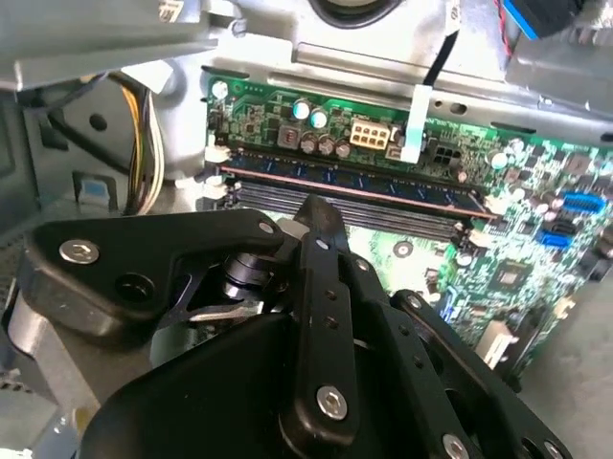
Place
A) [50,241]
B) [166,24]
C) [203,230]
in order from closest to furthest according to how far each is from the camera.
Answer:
[50,241] → [203,230] → [166,24]

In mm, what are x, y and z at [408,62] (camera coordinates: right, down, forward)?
(54, -88, 198)

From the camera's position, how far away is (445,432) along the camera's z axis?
66 mm

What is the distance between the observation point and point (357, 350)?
0.088m

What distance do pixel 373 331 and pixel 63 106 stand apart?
217 millimetres

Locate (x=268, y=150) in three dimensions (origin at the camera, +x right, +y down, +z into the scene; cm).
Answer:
(-2.0, -4.3, 20.5)

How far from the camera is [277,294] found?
0.109 meters

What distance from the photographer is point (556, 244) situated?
21.9 centimetres

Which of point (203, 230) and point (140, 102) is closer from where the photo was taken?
point (203, 230)

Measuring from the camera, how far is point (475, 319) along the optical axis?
0.258 metres

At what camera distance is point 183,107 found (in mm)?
209

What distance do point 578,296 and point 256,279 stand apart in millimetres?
236

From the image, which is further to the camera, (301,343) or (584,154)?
(584,154)

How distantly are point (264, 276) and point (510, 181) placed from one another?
0.164 m

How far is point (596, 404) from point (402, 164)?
0.603 feet

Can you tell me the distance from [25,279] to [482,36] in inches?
8.41

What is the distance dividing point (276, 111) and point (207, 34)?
4.8 cm

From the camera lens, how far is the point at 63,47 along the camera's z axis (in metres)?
0.080

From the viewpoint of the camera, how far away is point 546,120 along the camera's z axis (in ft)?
0.666

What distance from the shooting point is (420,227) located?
220 millimetres

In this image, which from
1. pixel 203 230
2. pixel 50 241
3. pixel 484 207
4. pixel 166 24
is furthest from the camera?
pixel 484 207

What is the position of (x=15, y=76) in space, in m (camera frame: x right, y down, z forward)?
(-0.052, -0.027, 0.067)

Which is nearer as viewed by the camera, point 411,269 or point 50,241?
point 50,241
